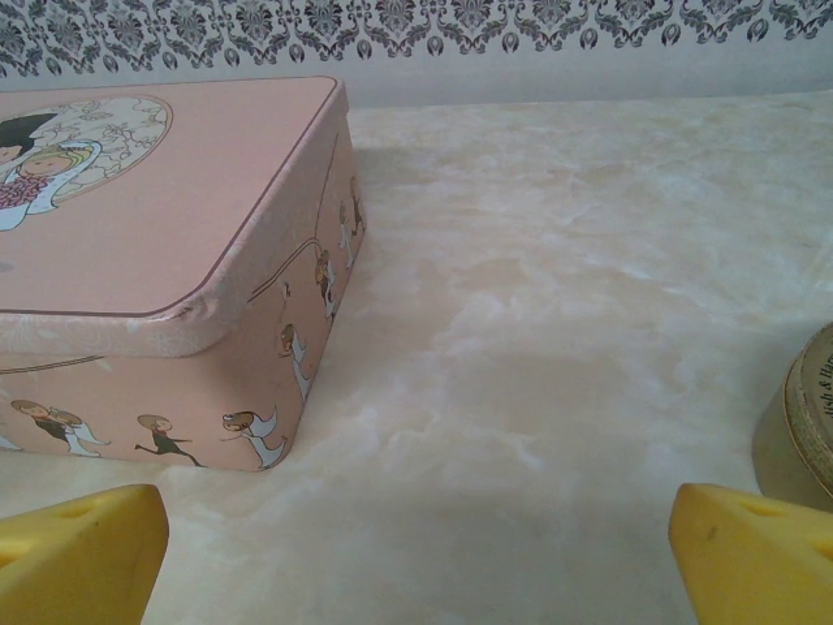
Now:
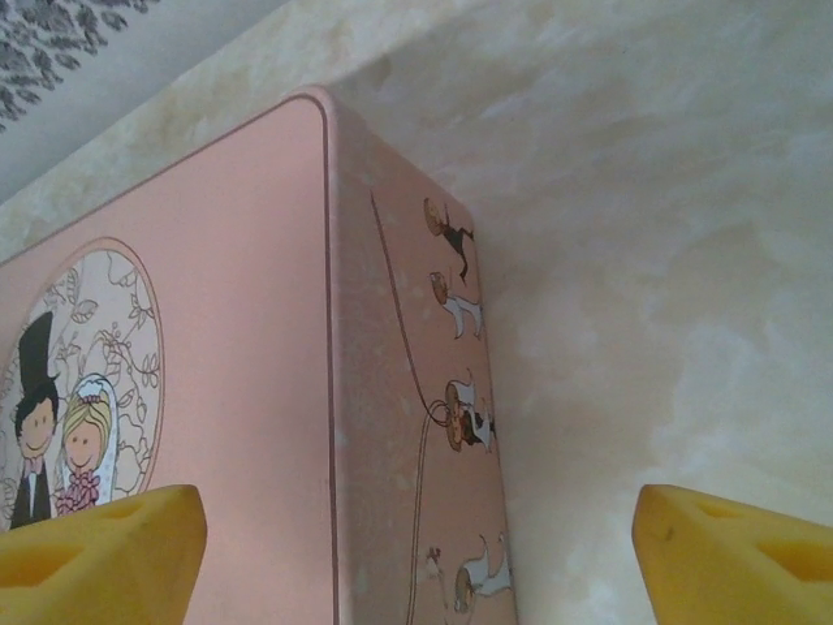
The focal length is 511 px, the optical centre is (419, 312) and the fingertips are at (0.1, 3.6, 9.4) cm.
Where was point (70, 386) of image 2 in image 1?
[53, 142]
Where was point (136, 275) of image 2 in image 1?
[160, 109]
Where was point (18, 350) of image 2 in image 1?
[2, 124]
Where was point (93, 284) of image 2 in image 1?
[114, 108]
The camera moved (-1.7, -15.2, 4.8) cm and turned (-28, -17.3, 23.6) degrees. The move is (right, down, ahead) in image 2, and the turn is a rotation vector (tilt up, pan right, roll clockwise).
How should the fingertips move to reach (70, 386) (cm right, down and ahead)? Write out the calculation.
Same point in image 1: (53, 142)
Lens distortion: small
Without the rotation = (53, 142) rotated by (28, 17.3, -23.6) degrees = (109, 22)
Shift in y = 22 - 386 = -364 px
Pixels from centre = 22 - 312 = -290 px
Depth = (focal length * move down - pixels from centre * move ahead) / shift = (511 * (-15.2) - (-290) * 4.8) / (-364) = (-7767.2 - (-1392)) / (-364) = -6375.2 / (-364) = 17.5 cm
Right of the camera ~ -12.1 cm
Down from the camera ~ 2.6 cm
Offset = (right, down, depth) - fingertips = (-12.1, 2.6, 17.5) - (0.1, 3.6, 9.4) = (-12.2, -1.0, 8.1) cm
Between the fingers? no
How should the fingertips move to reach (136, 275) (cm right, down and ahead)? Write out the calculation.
Same point in image 1: (160, 109)
Lens distortion: small
Without the rotation = (160, 109) rotated by (28, 17.3, -23.6) degrees = (162, -80)
Shift in y = -80 - 275 = -355 px
Pixels from centre = -80 - 312 = -392 px
Depth = (focal length * move down - pixels from centre * move ahead) / shift = (511 * (-15.2) - (-392) * 4.8) / (-355) = (-7767.2 - (-1881.6)) / (-355) = -5885.6 / (-355) = 16.6 cm
Right of the camera = (x - centre x) * depth / focal length = (136 - 419) * 16.6 / 511 = -9.2 cm
Down from the camera = (y - centre y) * depth / focal length = (275 - 312) * 16.6 / 511 = -1.2 cm
Offset = (right, down, depth) - fingertips = (-9.2, -1.2, 16.6) - (0.1, 3.6, 9.4) = (-9.3, -4.8, 7.2) cm
Between the fingers? no
